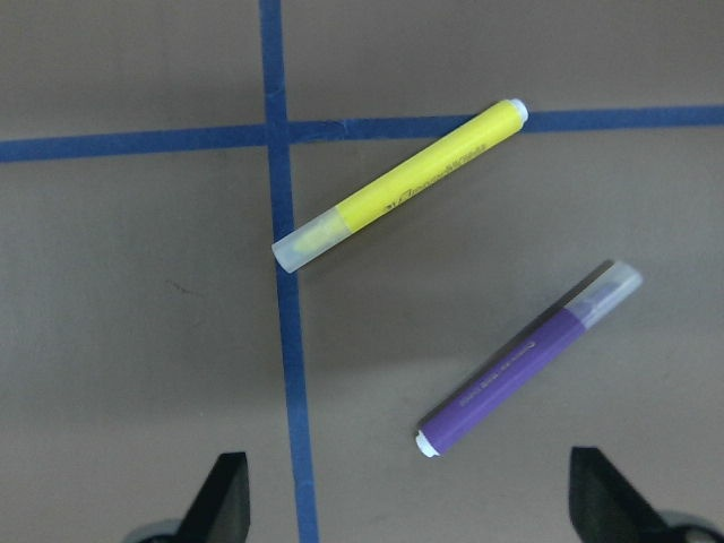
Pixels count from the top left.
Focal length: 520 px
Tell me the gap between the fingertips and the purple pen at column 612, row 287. 14.7 centimeters
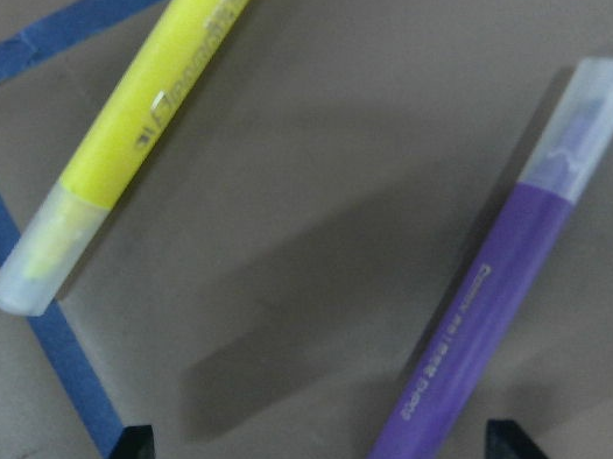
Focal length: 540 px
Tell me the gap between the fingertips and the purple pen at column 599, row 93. 12.0 centimeters
